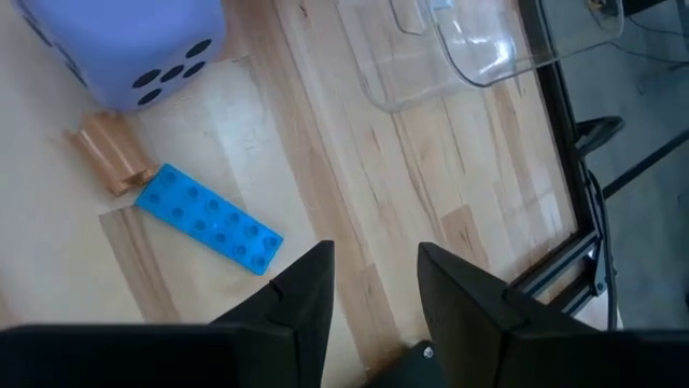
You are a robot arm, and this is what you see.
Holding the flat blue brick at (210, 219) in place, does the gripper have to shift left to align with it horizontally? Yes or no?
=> Yes
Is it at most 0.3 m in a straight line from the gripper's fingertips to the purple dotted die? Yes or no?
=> Yes
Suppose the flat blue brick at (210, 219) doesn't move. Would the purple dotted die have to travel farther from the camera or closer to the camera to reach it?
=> Farther
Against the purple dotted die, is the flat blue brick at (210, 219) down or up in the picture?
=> Down
